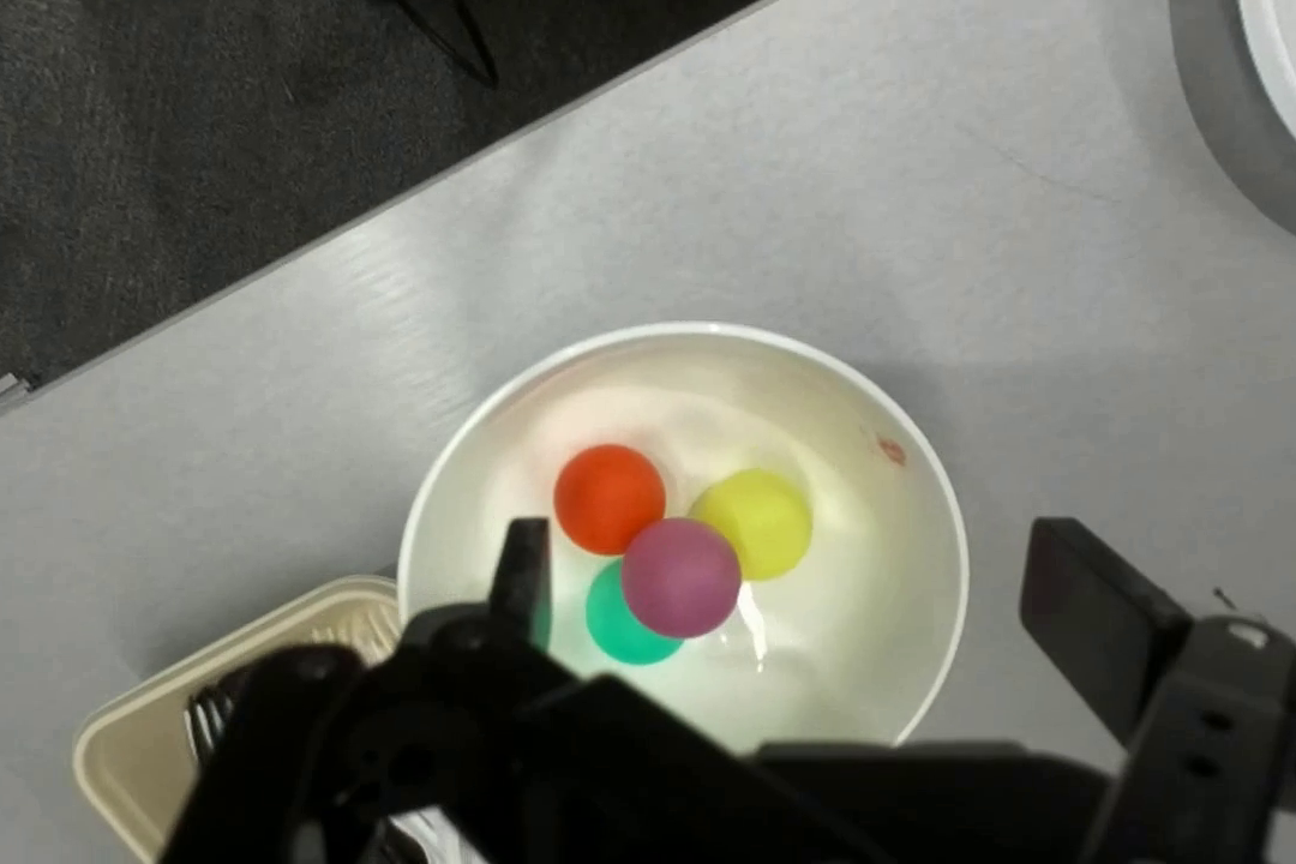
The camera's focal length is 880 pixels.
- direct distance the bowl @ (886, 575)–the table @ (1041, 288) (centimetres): 12.1
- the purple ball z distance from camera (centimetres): 29.0
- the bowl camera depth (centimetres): 31.0
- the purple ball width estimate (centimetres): 4.1
